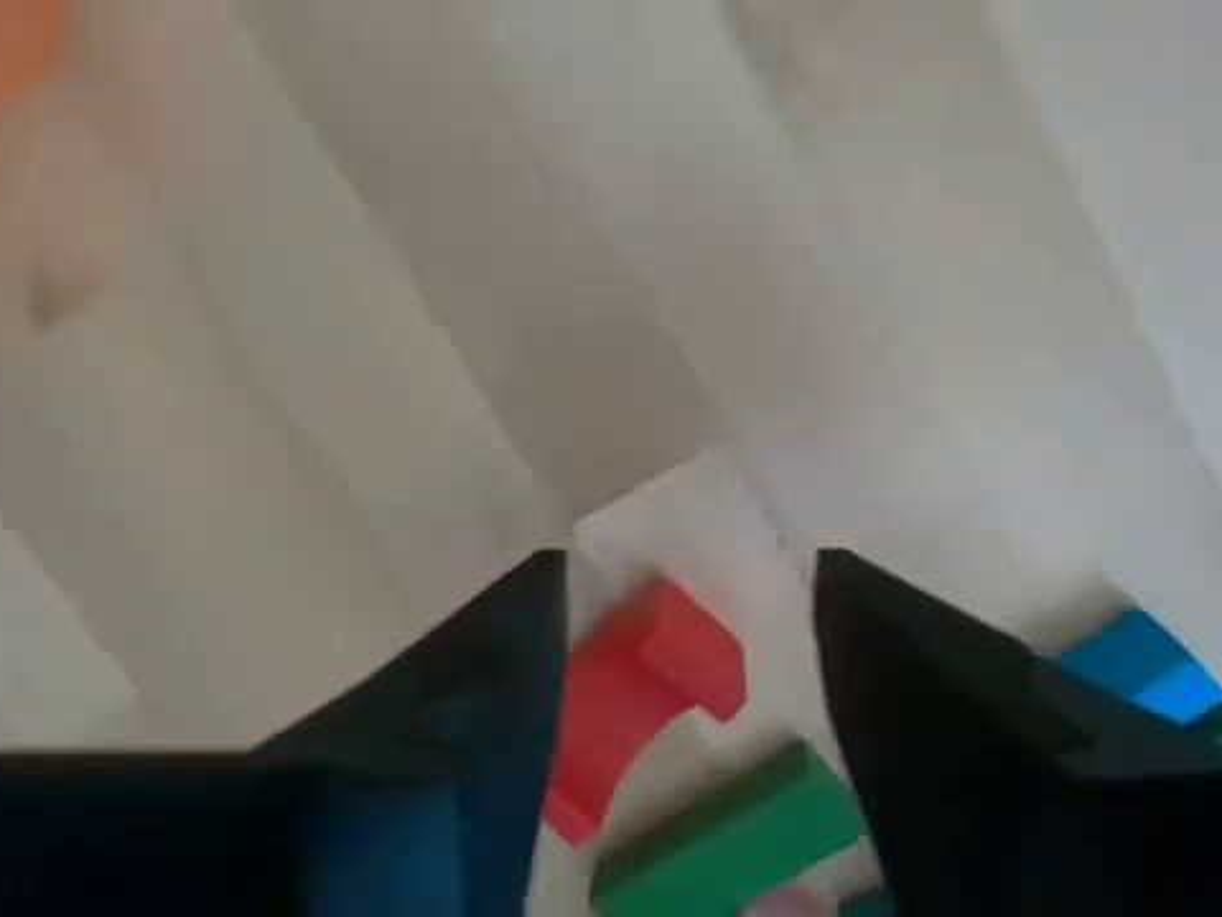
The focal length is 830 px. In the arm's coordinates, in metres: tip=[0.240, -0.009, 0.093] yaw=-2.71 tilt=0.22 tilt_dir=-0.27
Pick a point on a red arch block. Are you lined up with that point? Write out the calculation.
Red arch block: pixel (645, 689)
Going straight down, the gripper lands at: (723, 440)
Offset right in the image ~ -0.018 m
Offset up in the image ~ -0.065 m
Image right, in the arm's axes = (cos(yaw), sin(yaw)) = (cos(-2.71), sin(-2.71)) = (-0.908, -0.418)
Image up, in the arm's axes = (-sin(yaw), cos(yaw)) = (0.418, -0.908)
Move = offset right * image right + offset up * image up = -0.018 * (-0.908, -0.418) + (-0.065) * (0.418, -0.908) = (-0.011, 0.067) m
Goal = tip + move = (0.240, -0.009) + (-0.011, 0.067) = (0.229, 0.058) m
Distance to move = sqrt((-0.011)**2 + 0.067**2) = 0.068 m
Lined up (within 0.02 m)? 0.068 >= 0.02, so no
